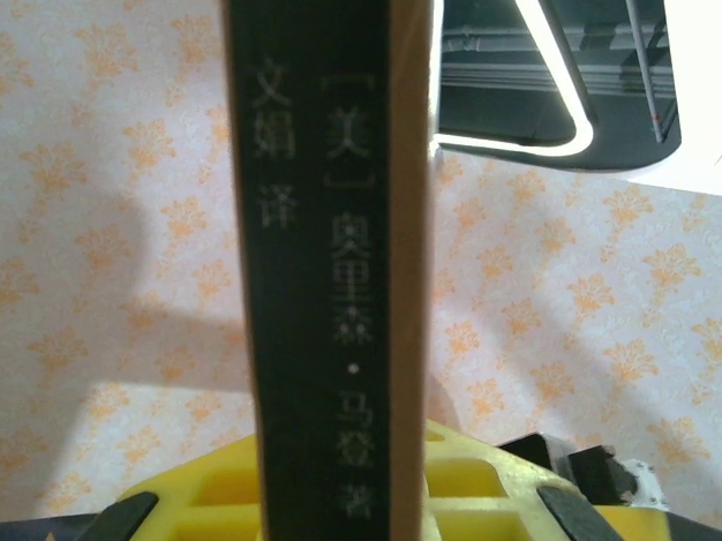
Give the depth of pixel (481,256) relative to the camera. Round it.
70 cm.
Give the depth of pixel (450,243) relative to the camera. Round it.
74 cm.
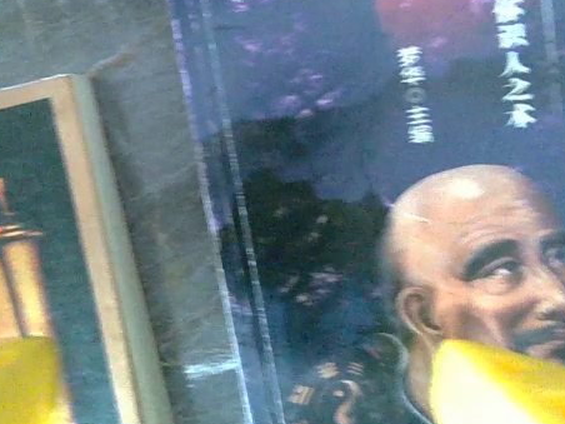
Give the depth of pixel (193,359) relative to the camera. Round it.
15 cm.
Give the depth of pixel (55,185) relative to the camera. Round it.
12 cm.
